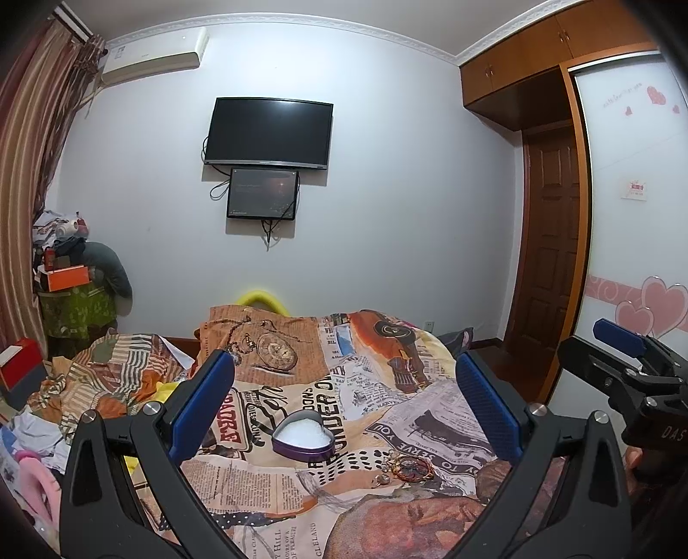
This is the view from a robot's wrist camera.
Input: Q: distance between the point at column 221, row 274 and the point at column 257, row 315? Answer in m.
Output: 0.77 m
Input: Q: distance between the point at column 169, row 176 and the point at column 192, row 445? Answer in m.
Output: 1.71 m
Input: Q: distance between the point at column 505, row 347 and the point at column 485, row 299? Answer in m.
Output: 0.52 m
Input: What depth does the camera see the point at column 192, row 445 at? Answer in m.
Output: 0.07 m
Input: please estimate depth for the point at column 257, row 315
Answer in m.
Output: 0.86 m
